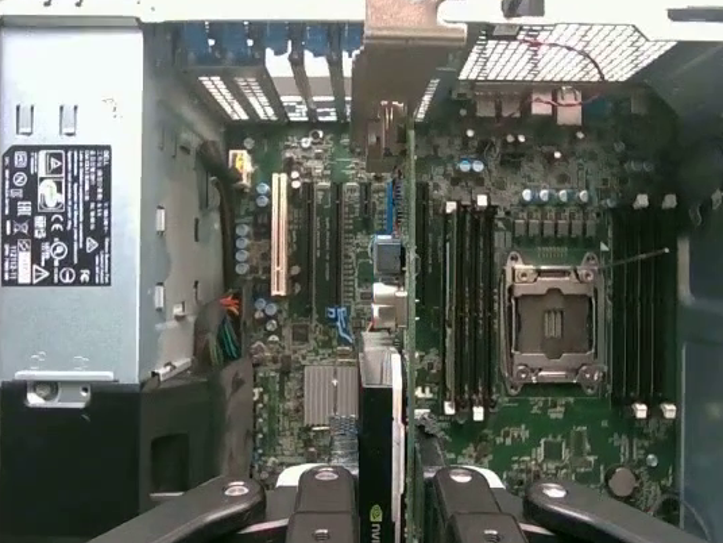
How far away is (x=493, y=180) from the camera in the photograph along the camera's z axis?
0.386m

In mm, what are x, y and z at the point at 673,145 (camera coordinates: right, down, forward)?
(226, -91, 382)

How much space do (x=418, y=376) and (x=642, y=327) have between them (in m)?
0.166

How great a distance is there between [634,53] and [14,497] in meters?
0.395

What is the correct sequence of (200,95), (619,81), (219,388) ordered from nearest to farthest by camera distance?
(219,388)
(200,95)
(619,81)

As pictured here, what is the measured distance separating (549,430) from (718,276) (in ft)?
0.503

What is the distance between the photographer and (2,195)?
0.238 metres

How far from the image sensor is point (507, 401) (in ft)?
1.263

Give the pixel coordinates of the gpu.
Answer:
(381,392)

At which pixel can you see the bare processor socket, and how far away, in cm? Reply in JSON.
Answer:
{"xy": [553, 322], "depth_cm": 38.3}

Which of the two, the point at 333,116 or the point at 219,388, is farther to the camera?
the point at 333,116

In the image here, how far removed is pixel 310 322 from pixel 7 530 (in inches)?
8.20

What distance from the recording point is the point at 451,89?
1.176ft

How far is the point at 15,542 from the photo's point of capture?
0.785 feet

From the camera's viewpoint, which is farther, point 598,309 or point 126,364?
point 598,309

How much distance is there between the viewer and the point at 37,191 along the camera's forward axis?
238mm

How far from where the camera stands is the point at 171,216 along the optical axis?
11.19 inches

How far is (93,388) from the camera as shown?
0.238m

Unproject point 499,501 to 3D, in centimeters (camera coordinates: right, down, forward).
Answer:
(2.7, 4.5, 10.4)
